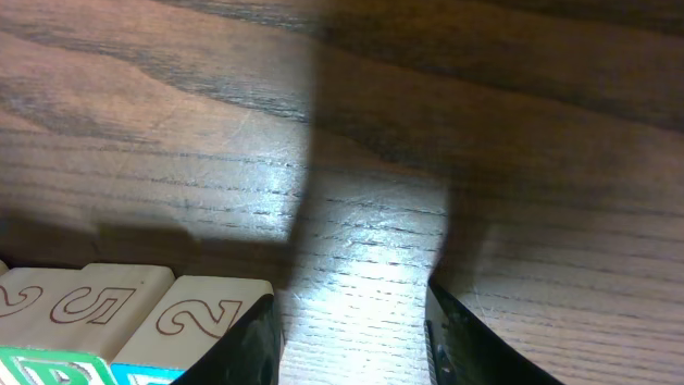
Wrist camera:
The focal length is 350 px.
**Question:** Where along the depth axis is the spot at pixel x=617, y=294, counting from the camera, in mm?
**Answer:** Approximately 86 mm.

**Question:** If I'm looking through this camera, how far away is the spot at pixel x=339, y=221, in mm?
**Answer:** It's roughly 89 mm from the lens.

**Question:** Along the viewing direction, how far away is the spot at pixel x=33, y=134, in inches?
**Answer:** It's 3.6 in away.

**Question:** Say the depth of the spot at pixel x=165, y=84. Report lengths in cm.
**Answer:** Looks like 7.9 cm.

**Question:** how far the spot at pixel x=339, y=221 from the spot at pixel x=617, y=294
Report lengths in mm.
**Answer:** It comes to 70 mm.

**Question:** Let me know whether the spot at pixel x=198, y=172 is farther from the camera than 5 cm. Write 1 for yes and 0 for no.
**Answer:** 1

